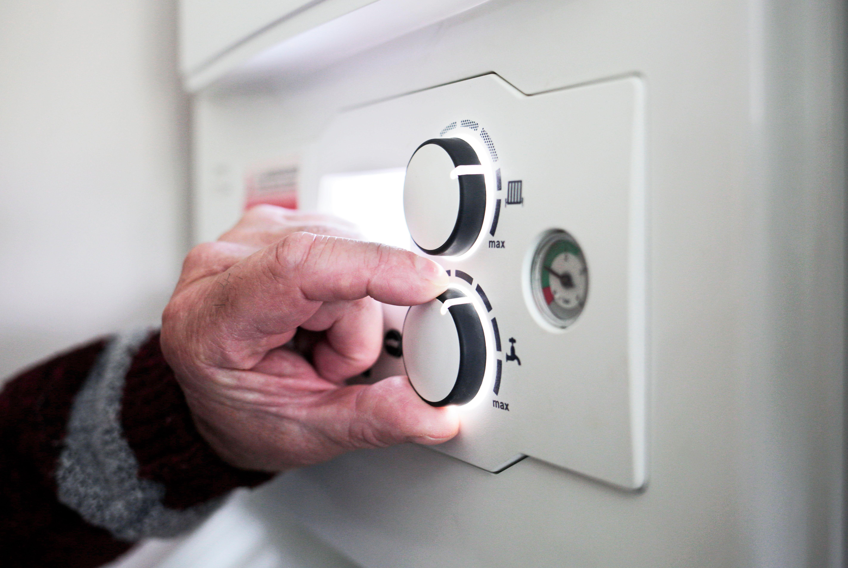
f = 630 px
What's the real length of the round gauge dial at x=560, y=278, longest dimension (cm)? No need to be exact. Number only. 4
